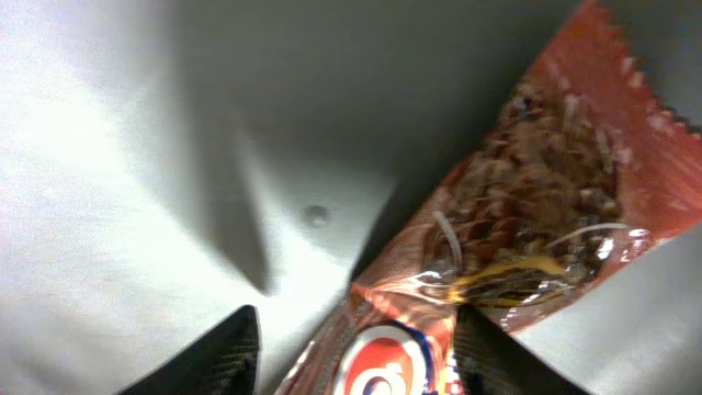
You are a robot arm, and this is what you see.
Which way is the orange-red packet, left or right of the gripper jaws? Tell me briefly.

From what I can see, right.

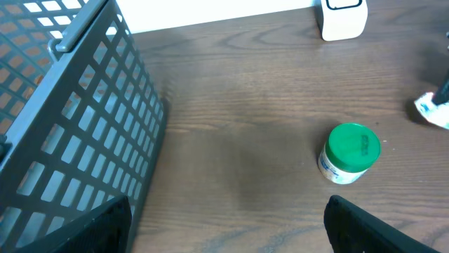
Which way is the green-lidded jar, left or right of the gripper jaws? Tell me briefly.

From what I can see, right.

